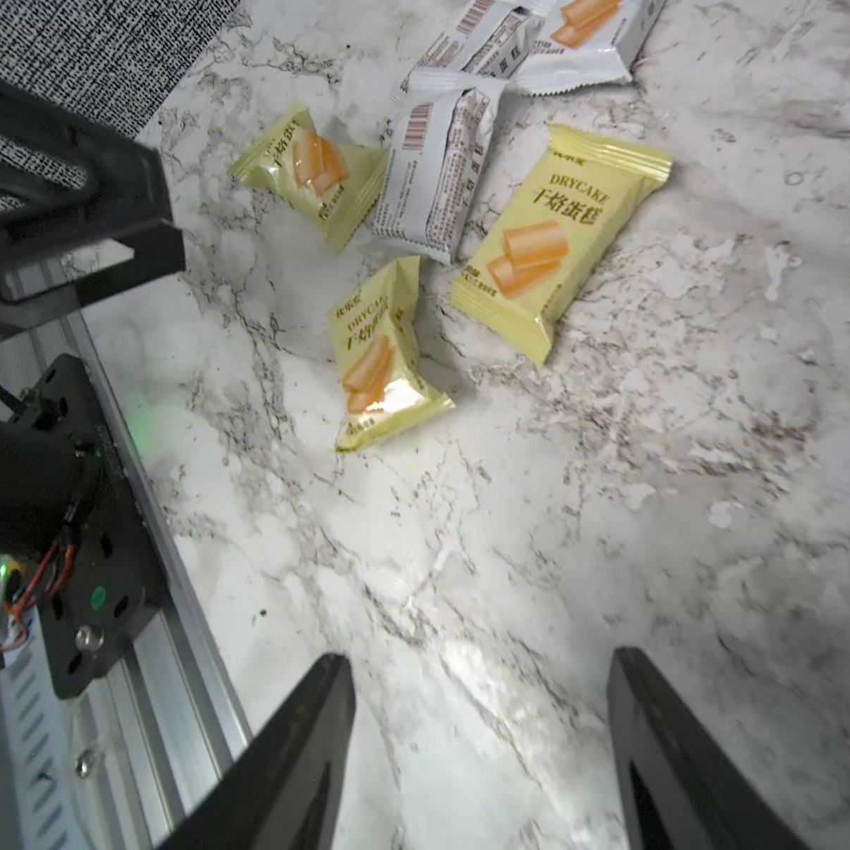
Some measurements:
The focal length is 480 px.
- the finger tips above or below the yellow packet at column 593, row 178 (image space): below
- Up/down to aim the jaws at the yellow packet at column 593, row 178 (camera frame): up
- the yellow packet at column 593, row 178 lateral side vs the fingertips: right
